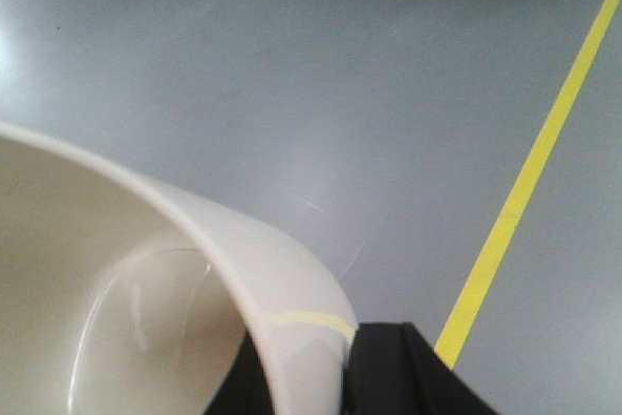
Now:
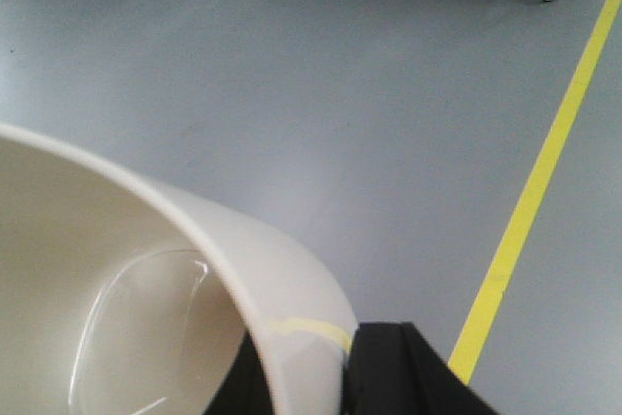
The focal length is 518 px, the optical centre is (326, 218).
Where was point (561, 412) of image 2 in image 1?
[569, 328]
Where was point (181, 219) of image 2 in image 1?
on the gripper
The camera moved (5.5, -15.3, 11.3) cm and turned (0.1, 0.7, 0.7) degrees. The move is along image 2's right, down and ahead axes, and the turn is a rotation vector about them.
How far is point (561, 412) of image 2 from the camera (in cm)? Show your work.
In image 1: (569, 328)
Lens distortion: small
Corrected for the turn = (569, 328) rotated by (-0.1, -0.7, -0.7) degrees = (563, 325)
Disparity in y = 325 − 412 = -87 px
Pixels from centre = 325 − 218 = 107 px
Depth = (focal length × move down − pixels from centre × move ahead) / disparity = (518 × (-15.3) − 107 × 11.3) / (-87) = (-7925.4 − 1209.1) / (-87) = -9134.5 / (-87) = 105.0 cm
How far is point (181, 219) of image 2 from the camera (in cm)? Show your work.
In image 1: it moves with the camera, so can't triangulate
Depth ≈ 9.9 cm
